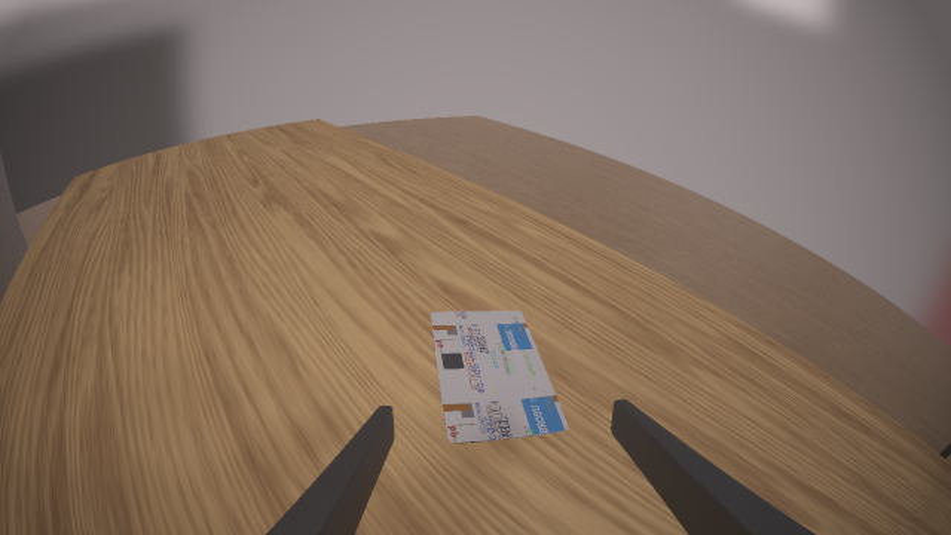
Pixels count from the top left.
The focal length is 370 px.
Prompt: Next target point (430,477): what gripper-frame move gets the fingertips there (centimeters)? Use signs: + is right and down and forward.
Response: [-2.7, +3.0, +1.2]

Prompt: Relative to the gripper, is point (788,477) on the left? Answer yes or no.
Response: no

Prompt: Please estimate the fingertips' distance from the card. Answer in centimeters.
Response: 6.1

